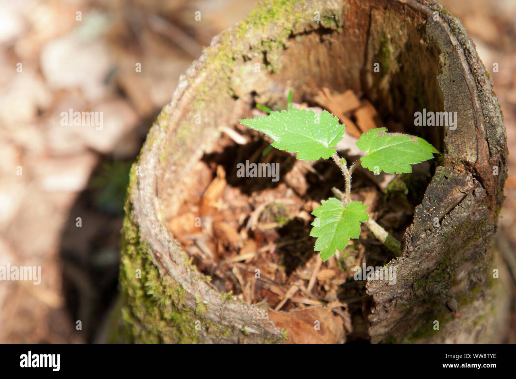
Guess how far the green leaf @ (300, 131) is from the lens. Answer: Approx. 19.9 cm
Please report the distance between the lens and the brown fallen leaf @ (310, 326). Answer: Approx. 21.2 cm
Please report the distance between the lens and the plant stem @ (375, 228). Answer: Approx. 20.1 cm
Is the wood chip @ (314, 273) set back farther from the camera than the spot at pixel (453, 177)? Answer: Yes
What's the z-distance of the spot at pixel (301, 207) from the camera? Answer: Approx. 25.0 cm
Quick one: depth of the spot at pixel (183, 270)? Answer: Approx. 19.7 cm
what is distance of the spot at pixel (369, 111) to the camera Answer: Approx. 25.1 cm
